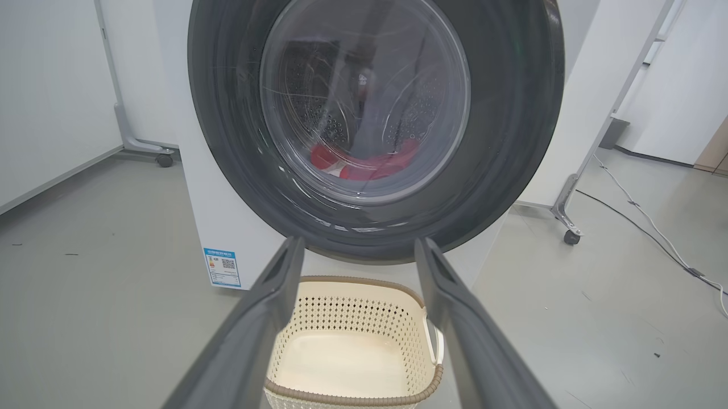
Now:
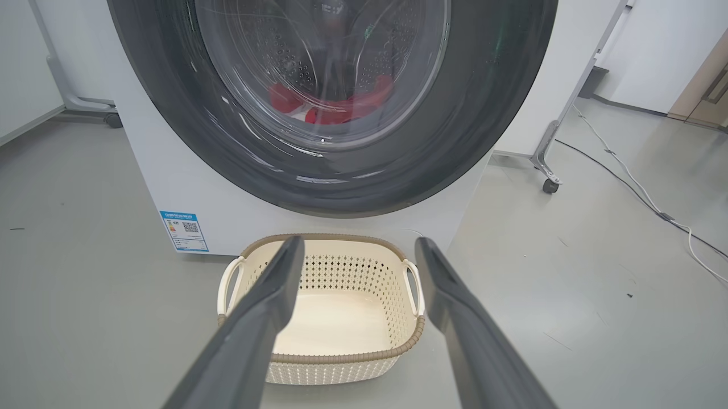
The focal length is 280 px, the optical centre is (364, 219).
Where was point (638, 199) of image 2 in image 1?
[665, 253]
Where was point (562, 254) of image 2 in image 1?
[585, 309]
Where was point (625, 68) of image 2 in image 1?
[646, 122]
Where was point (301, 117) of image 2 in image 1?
[336, 173]
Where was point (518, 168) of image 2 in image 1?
[539, 218]
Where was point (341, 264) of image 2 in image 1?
[363, 307]
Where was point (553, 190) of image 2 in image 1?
[574, 241]
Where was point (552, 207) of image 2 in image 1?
[575, 259]
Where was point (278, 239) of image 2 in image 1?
[304, 278]
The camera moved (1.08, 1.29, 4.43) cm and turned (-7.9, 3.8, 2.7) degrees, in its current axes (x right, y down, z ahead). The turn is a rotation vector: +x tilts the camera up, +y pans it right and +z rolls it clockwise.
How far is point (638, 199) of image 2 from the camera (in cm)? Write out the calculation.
Match in image 1: (665, 253)
Lens distortion: too large to triangulate
Estimated depth ≈ 115.8 cm
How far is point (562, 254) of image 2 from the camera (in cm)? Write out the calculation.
Match in image 1: (585, 309)
Lens distortion: small
Without the rotation = (585, 309) rotated by (7.9, -3.8, -2.7) degrees = (553, 256)
Disparity in x = 553 - 562 = -9 px, too small to triangulate
Estimated depth ≈ 80.3 cm
